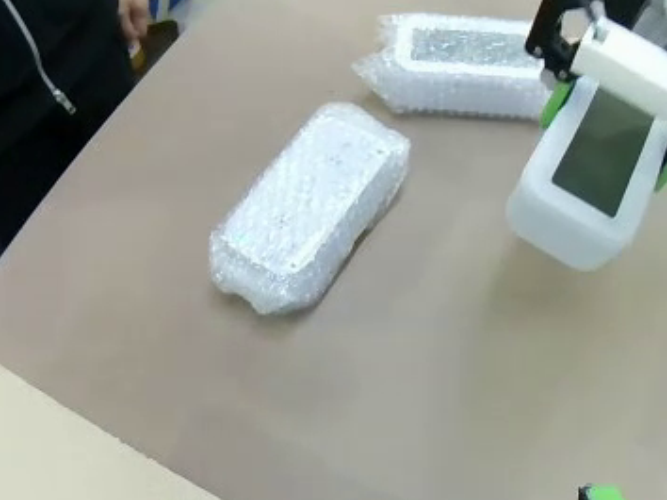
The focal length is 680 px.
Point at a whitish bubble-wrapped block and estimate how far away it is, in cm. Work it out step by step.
Position in the image: (311, 210)
Opposite edges: (261, 174), (355, 246)
Size in the image = √((355 - 261)² + (246 - 174)²) = 118 px
Physical size ≈ 8.8 cm
Depth = focal length × physical size / size in the image = 680 × 8.8 / 118 = 50.7 cm
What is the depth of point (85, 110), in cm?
69.2
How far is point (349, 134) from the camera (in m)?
0.504
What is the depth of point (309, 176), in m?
0.491
